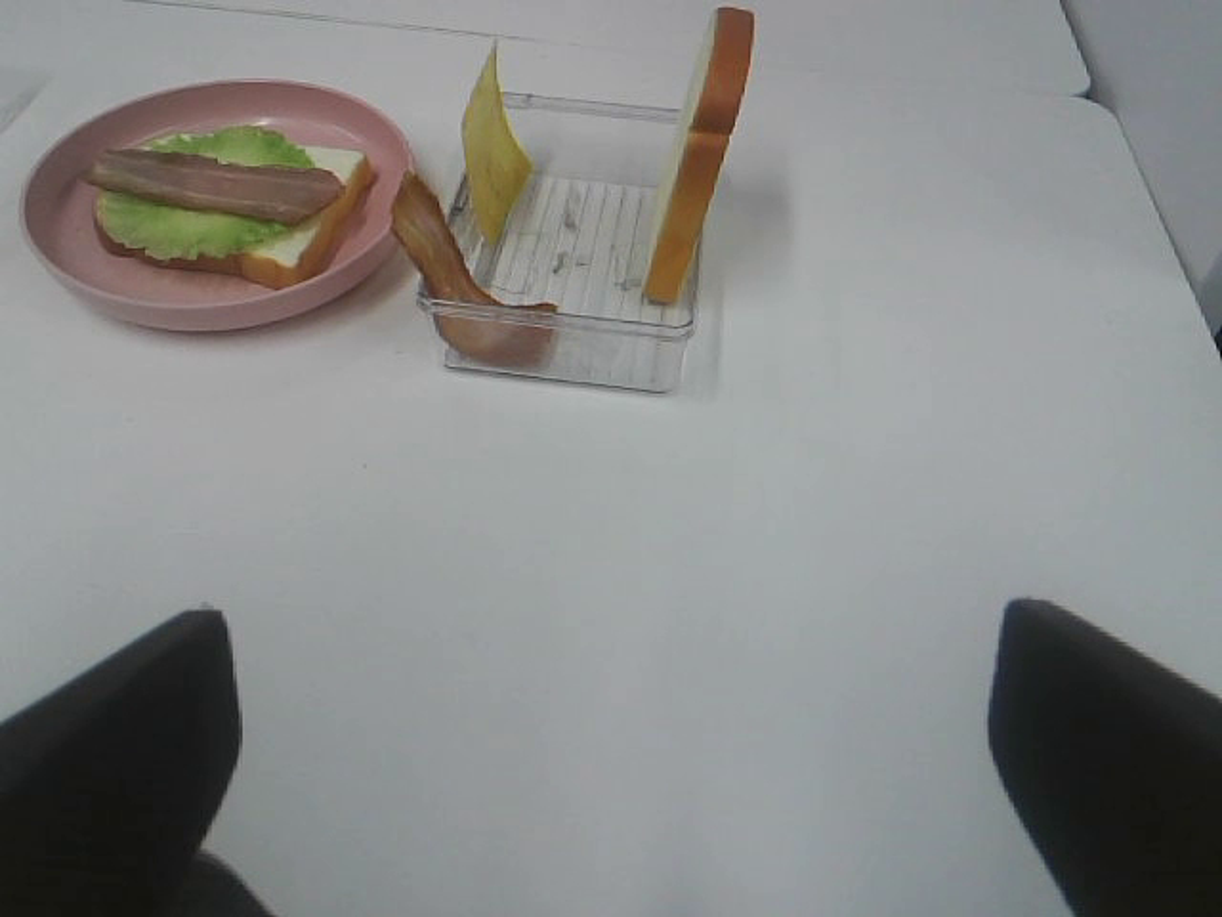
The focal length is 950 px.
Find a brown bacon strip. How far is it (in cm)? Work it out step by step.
Pixel: (184, 180)
Endpoints: (89, 172), (335, 200)
Size in the image = √((335 - 89)² + (200 - 172)²) = 248 px
True size ≈ 13.0 cm
Distance from the camera = focal length · true size / size in the image = 950 · 13.0 / 248 = 49.8 cm
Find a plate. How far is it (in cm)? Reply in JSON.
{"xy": [134, 291], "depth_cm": 49.9}
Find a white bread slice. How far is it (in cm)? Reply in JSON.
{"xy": [718, 77], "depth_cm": 42.0}
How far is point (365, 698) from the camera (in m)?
0.370
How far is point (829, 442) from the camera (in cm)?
46.3
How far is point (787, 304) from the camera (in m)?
0.527
